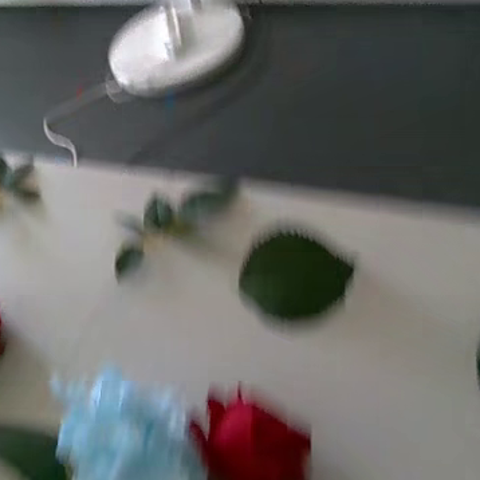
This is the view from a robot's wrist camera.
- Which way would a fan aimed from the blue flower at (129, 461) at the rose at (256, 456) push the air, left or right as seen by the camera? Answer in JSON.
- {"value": "right"}
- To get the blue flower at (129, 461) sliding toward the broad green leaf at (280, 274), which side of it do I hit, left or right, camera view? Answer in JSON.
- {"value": "left"}
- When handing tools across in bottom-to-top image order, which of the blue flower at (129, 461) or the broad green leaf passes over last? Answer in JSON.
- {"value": "the broad green leaf"}
